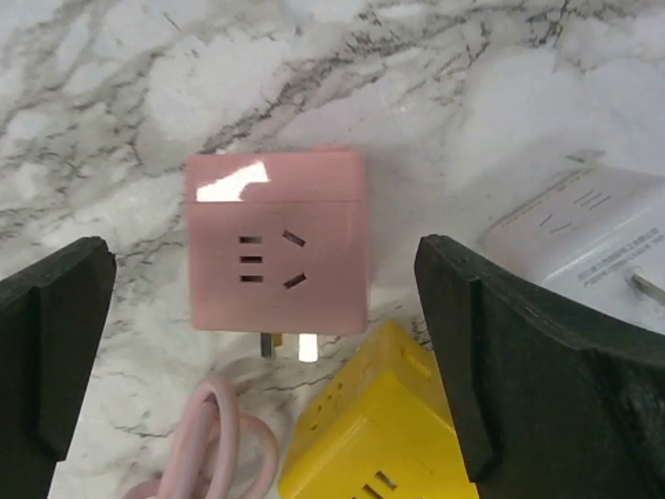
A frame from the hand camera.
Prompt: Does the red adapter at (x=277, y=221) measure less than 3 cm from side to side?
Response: no

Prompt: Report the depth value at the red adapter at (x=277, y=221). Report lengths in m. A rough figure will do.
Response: It's 0.17 m away.

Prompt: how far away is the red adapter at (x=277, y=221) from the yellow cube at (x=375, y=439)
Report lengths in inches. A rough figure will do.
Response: Best guess: 3 in.

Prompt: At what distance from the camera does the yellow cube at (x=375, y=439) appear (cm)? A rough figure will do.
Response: Roughly 17 cm from the viewpoint.

